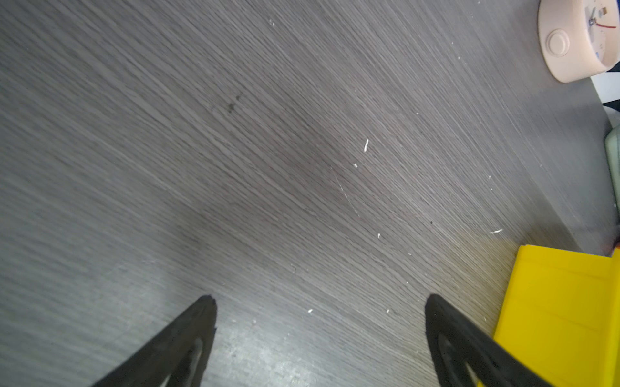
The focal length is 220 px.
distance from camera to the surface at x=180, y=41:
12 centimetres.
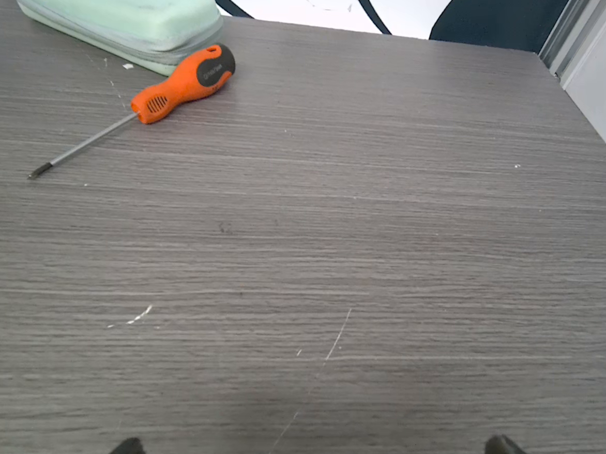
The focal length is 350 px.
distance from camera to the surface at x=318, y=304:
17 centimetres.
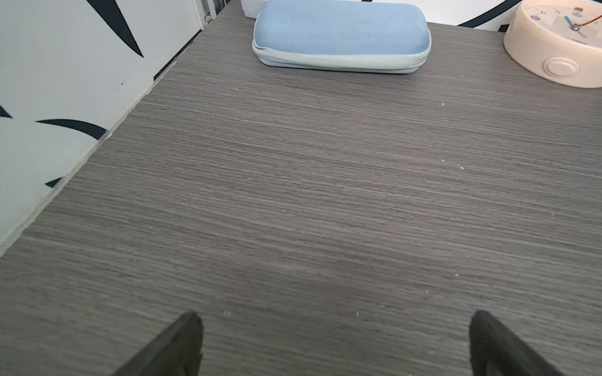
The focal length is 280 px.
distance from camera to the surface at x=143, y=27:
34 centimetres.
